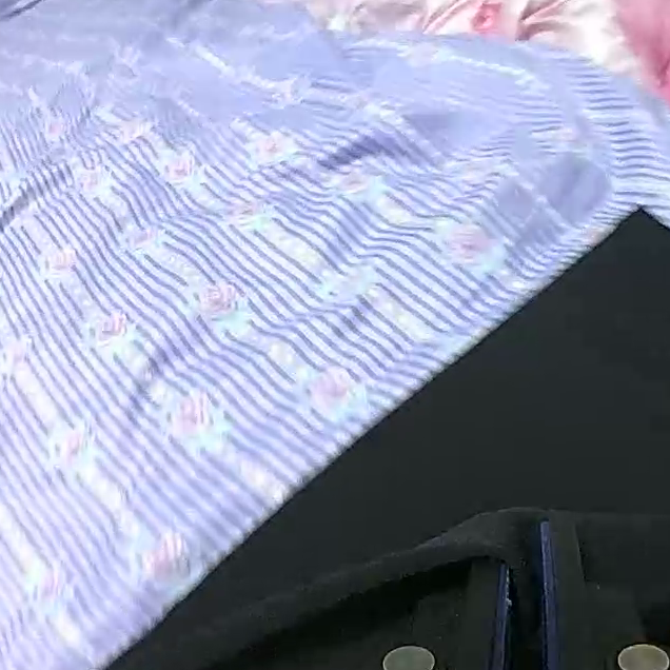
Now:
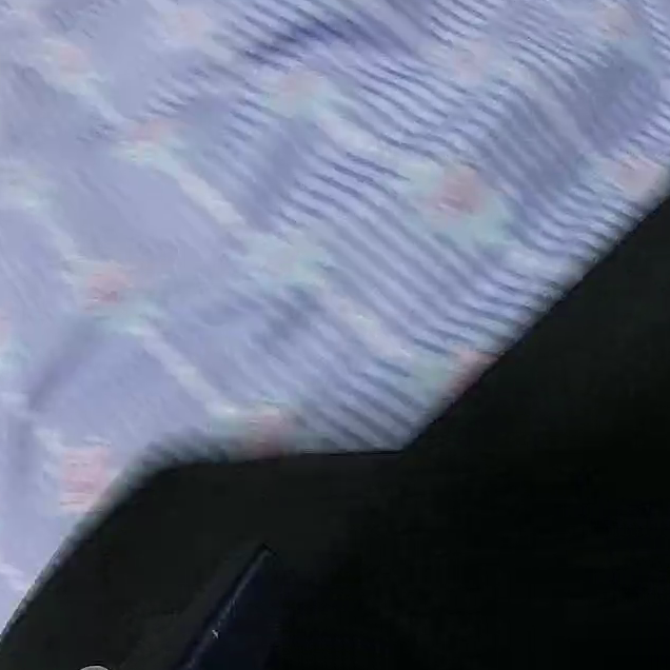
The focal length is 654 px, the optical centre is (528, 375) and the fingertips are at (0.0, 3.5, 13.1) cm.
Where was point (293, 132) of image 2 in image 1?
[355, 210]
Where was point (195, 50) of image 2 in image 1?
[279, 161]
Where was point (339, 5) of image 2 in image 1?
[384, 132]
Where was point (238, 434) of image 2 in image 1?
[314, 387]
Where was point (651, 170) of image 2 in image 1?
[601, 228]
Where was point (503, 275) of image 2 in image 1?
[501, 292]
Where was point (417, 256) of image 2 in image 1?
[442, 279]
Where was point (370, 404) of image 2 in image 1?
[409, 364]
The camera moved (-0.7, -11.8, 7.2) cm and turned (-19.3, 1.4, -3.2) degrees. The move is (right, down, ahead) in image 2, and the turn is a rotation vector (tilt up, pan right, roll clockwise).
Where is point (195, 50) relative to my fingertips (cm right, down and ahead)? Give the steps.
Match in image 1: (279, 161)
Lens distortion: too large to triangulate
Depth by eye ≈ 24.0 cm
Right of the camera ≈ -15.1 cm
Down from the camera ≈ -14.7 cm
From the fingertips = (right, down, depth) - fingertips = (-15.1, -14.7, 24.0) - (0.0, 3.5, 13.1) = (-15.1, -18.2, 10.9) cm
Would closing now pinch that exact spot? no
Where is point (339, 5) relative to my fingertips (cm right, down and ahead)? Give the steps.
Match in image 1: (384, 132)
Lens distortion: too large to triangulate
Depth by eye ≈ 24.7 cm
Right of the camera ≈ -8.4 cm
Down from the camera ≈ -16.4 cm
From the fingertips = (right, down, depth) - fingertips = (-8.4, -16.4, 24.7) - (0.0, 3.5, 13.1) = (-8.4, -19.9, 11.6) cm
Would closing now pinch that exact spot? no
